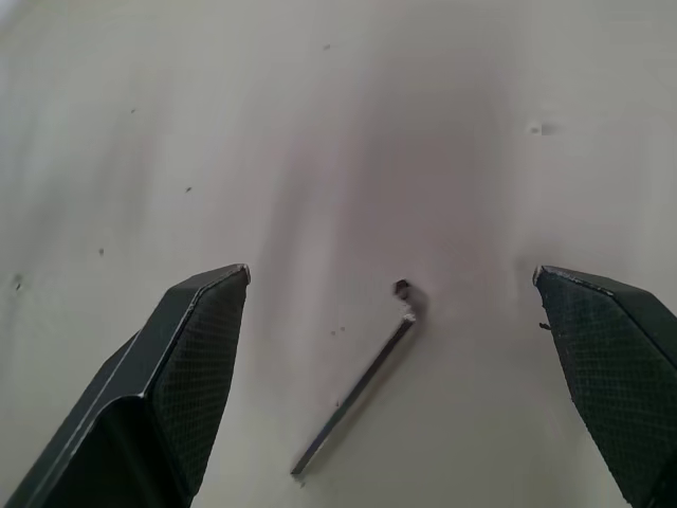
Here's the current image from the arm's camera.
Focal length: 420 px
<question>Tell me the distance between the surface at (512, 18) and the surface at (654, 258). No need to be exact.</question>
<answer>3 inches</answer>
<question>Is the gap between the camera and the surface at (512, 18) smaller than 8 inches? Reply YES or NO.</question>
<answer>YES</answer>
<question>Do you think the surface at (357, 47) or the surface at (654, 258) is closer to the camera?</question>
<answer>the surface at (654, 258)</answer>
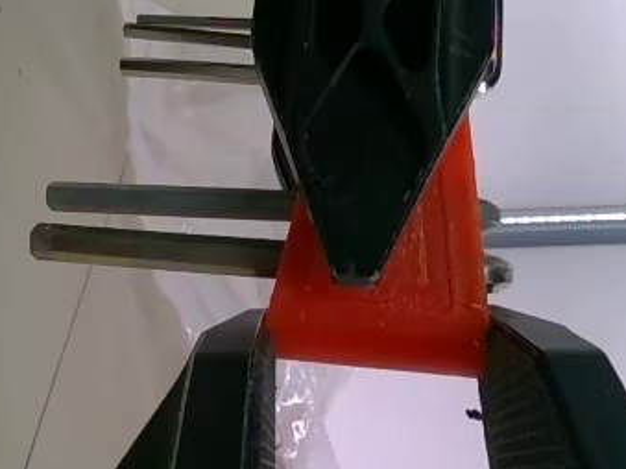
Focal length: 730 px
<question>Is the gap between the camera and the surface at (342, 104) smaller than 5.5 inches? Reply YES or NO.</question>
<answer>YES</answer>
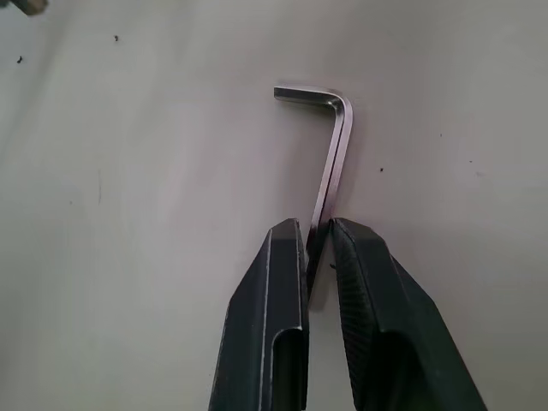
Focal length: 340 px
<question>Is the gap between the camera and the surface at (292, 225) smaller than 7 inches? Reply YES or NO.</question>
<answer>YES</answer>
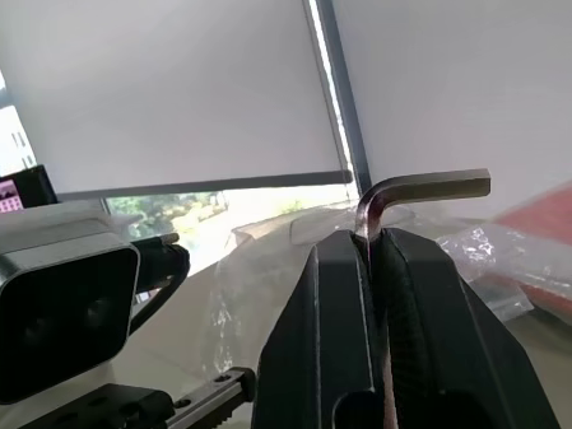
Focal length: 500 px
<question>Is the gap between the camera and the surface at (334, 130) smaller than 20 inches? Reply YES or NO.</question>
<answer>NO</answer>
